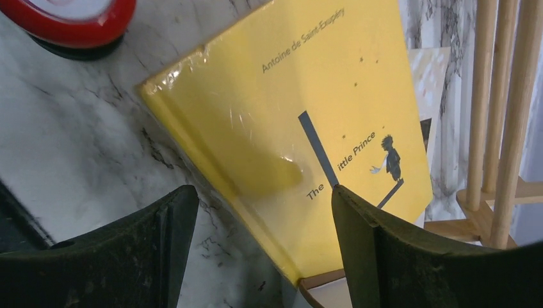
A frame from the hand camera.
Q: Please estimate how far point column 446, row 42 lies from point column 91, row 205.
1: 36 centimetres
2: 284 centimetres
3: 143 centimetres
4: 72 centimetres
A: 1
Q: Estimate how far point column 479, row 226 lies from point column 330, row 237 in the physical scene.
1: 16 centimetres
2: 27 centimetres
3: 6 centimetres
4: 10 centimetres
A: 2
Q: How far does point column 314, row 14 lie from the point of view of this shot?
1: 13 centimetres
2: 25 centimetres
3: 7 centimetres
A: 1
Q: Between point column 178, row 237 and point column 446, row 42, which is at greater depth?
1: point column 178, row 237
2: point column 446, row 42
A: 2
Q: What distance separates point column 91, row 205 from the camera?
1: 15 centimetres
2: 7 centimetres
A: 1
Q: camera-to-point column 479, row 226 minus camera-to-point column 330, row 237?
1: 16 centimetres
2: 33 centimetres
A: 1
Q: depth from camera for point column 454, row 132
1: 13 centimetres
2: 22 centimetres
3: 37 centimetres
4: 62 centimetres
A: 3
